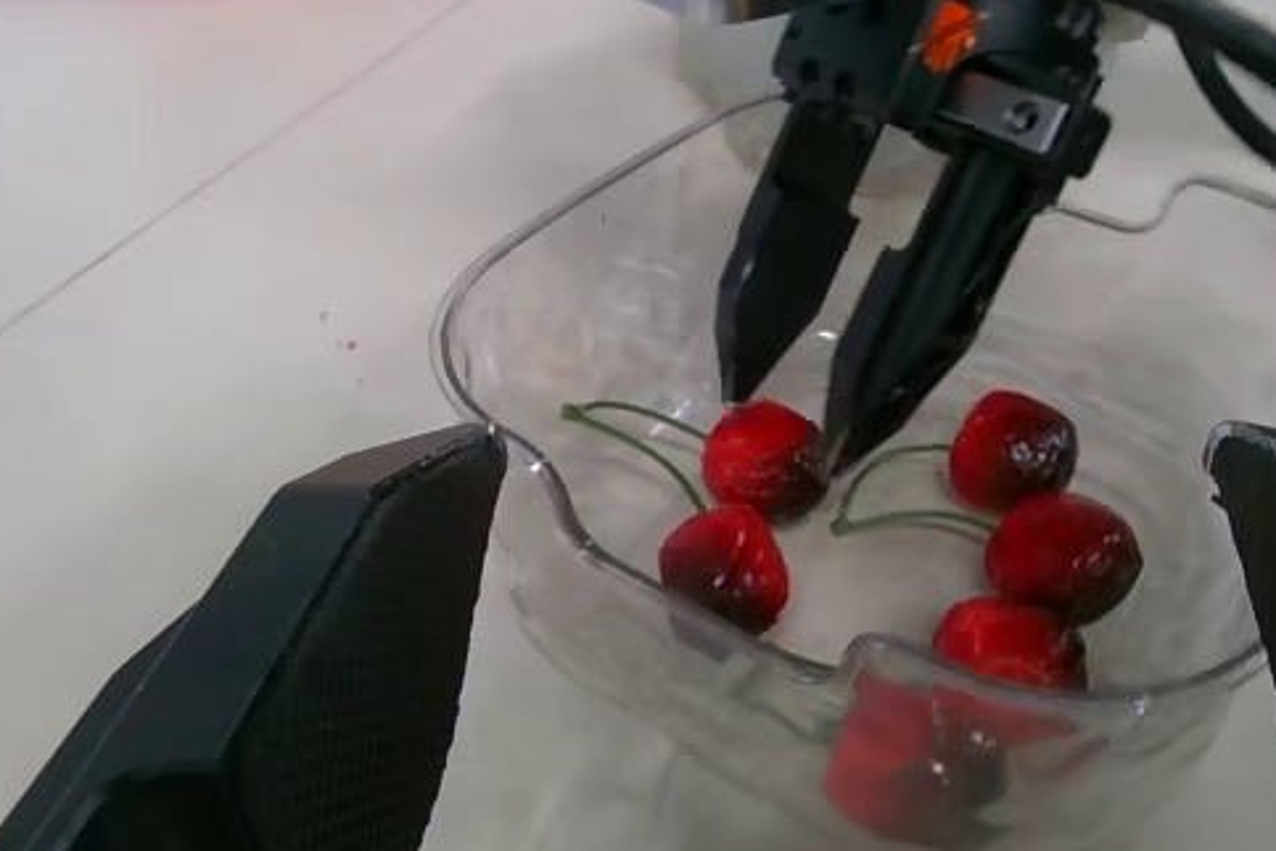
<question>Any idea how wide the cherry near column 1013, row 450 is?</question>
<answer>2.8 centimetres.</answer>
